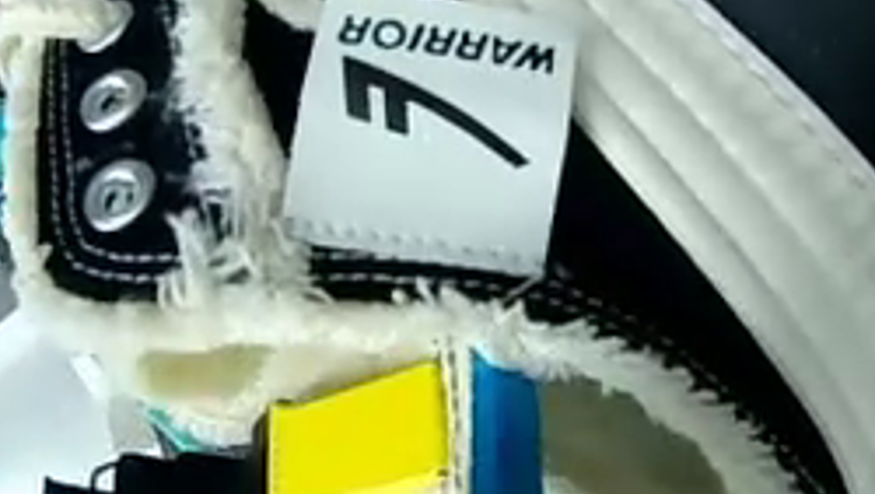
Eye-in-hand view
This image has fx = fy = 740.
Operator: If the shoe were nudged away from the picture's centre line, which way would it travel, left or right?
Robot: Right
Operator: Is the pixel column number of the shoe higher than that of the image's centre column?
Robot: Yes
